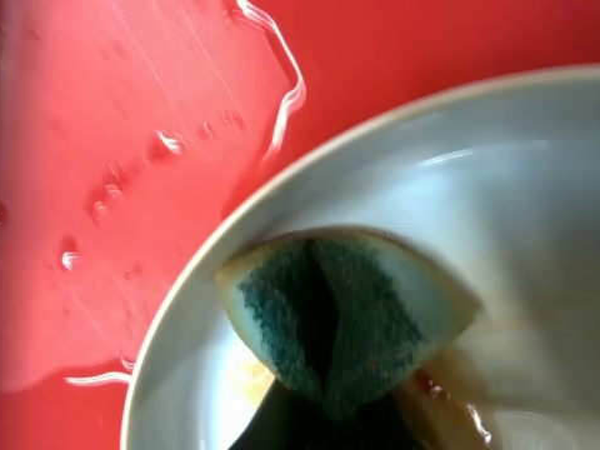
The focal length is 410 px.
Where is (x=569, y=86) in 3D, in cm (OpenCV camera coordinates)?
(5.1, -2.6, 7.2)

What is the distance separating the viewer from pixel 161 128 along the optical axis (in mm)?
95

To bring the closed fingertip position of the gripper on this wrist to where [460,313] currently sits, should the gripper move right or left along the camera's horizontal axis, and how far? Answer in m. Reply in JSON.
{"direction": "right", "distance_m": 0.029}

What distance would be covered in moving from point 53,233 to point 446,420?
108 millimetres

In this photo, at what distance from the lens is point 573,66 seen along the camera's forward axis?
0.08m

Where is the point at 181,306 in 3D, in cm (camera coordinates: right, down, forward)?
(-2.8, 1.9, 9.9)

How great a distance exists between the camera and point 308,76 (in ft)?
0.28

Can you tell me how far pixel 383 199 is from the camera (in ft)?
0.28

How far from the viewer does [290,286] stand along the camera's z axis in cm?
7.9

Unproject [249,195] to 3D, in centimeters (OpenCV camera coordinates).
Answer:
(-1.1, -0.7, 9.5)

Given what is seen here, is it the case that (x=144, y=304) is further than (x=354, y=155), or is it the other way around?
(x=144, y=304)

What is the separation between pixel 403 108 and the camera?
7.9cm

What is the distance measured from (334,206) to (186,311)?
4.4cm

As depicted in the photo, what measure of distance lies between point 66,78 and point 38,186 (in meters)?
0.03

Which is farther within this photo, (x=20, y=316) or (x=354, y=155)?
(x=20, y=316)

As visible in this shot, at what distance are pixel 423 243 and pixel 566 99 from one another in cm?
3.9

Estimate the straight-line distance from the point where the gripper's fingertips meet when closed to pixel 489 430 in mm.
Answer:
43

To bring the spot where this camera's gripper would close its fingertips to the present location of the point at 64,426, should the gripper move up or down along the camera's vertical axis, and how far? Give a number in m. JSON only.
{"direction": "down", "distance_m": 0.024}

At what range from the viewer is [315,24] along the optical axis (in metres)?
0.08

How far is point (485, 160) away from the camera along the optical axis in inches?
3.13

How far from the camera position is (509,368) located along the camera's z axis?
0.09 metres

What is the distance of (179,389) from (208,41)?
0.08m

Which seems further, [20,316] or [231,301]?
[20,316]

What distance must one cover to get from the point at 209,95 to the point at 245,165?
0.056ft

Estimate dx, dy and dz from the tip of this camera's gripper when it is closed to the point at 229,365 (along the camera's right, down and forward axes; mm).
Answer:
(-24, 1, 6)
